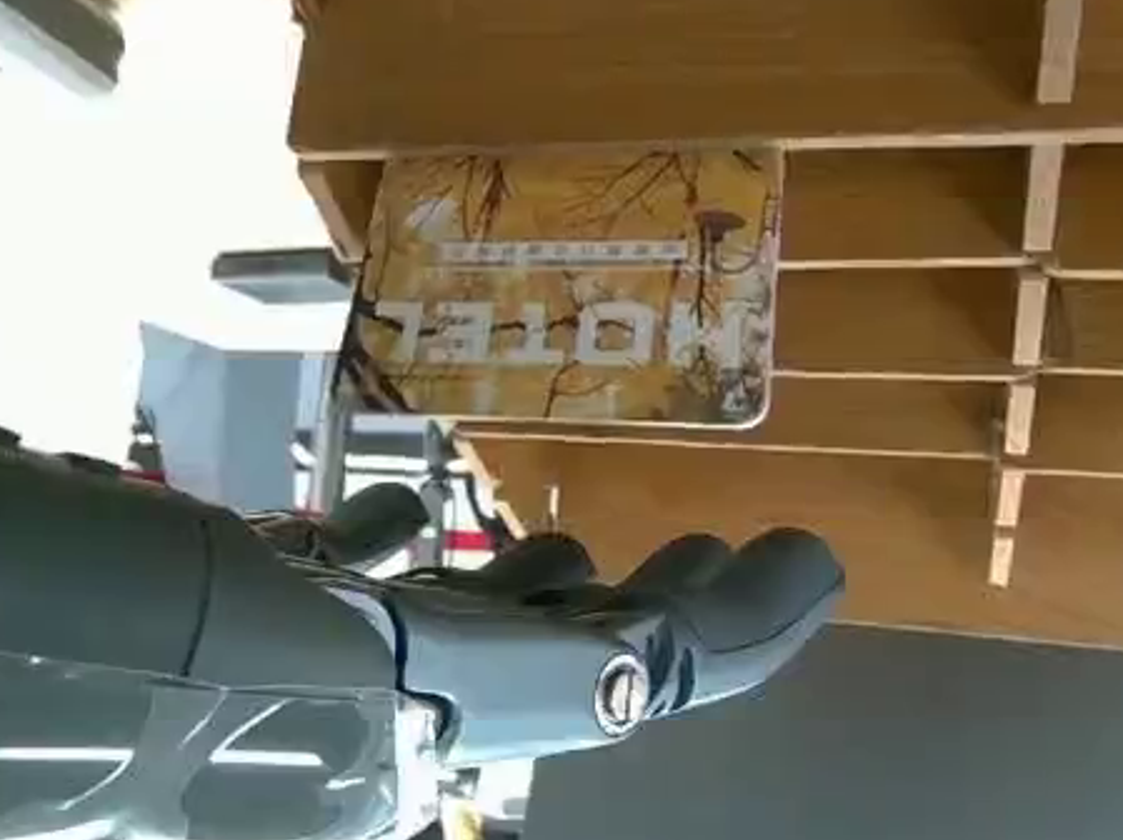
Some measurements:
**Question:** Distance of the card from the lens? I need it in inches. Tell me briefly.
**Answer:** Around 5.2 inches.

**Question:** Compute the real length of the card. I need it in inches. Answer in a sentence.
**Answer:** That's around 2.1 inches.

